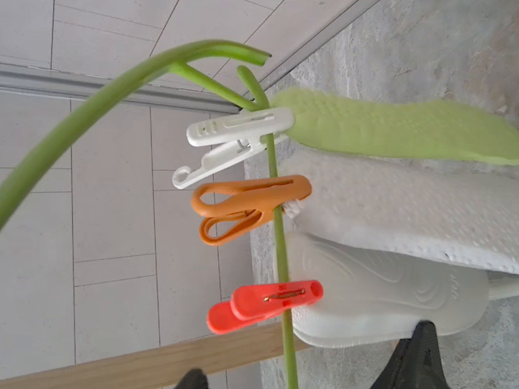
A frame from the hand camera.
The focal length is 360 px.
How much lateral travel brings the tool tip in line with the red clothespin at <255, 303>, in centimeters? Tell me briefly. Estimate: 2.2 cm left.
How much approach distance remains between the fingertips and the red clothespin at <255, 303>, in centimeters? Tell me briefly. 5.2 cm or so.
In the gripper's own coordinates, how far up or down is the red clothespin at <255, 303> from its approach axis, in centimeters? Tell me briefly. Go 2.5 cm down.
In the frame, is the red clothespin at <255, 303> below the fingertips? No.
